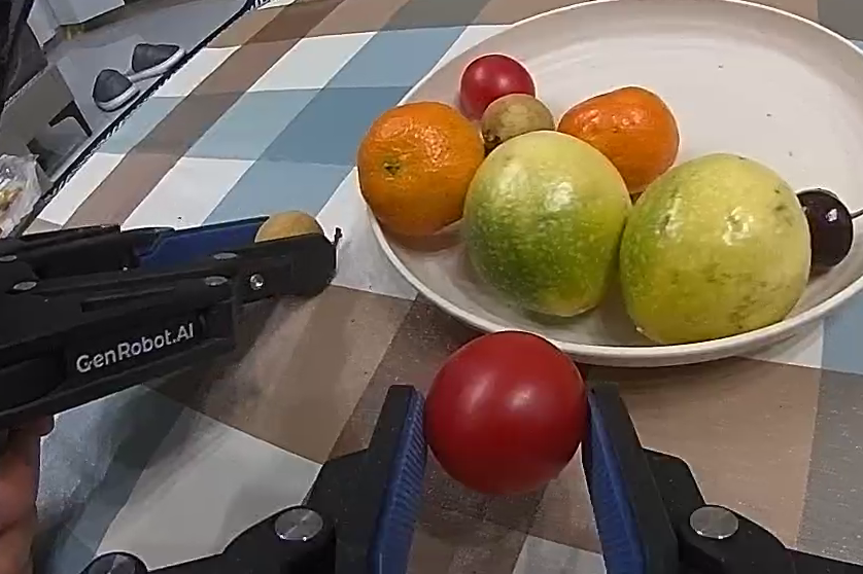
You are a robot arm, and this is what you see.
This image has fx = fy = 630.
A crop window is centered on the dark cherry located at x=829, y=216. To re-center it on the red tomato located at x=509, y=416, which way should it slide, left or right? left
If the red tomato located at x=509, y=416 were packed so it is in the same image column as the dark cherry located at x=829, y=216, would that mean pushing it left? no
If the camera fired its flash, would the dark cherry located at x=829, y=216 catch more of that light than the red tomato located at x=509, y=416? no
